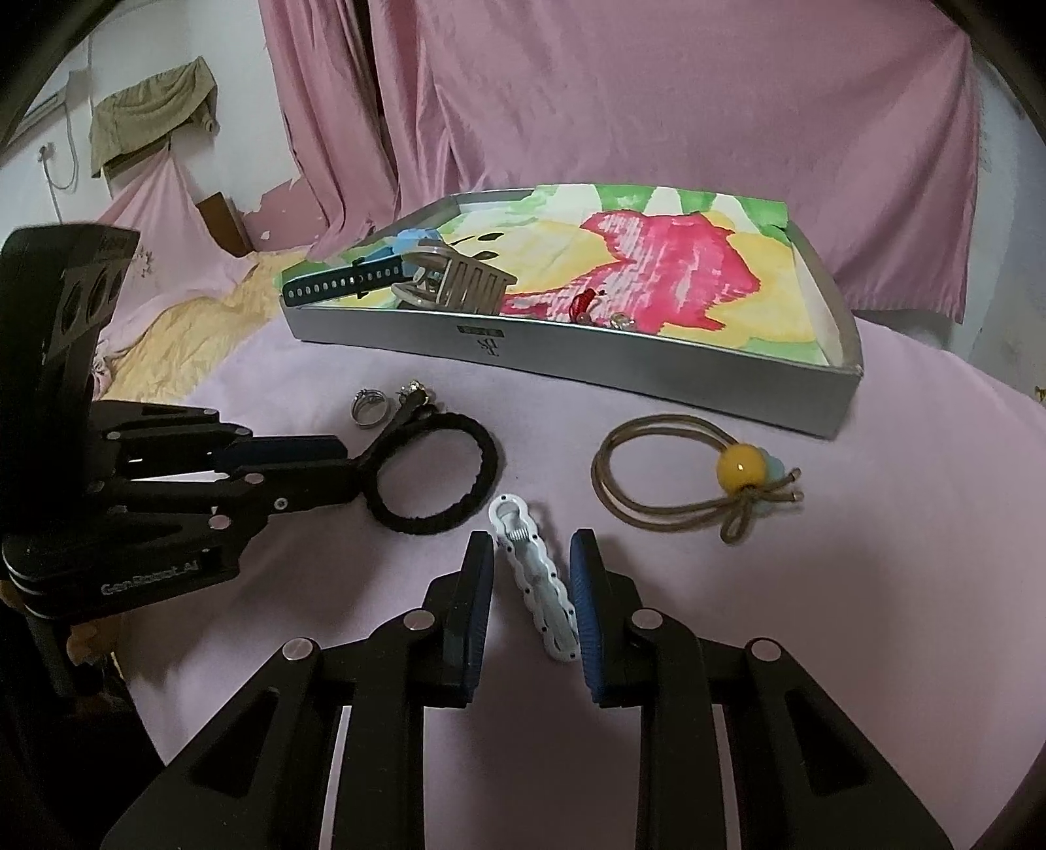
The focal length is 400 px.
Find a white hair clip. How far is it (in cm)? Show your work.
Position in the image: (537, 576)
Edge pixels: (517, 587), (557, 569)
Span in the image = √((557 − 517)² + (587 − 569)²) = 44 px
Actual span ≈ 1.4 cm
Depth = focal length × actual span / span in the image = 400 × 1.4 / 44 = 12.7 cm
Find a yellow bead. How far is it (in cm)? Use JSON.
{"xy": [741, 466], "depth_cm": 11.6}
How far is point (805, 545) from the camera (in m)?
0.114
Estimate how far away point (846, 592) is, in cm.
9.8
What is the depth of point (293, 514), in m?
0.152
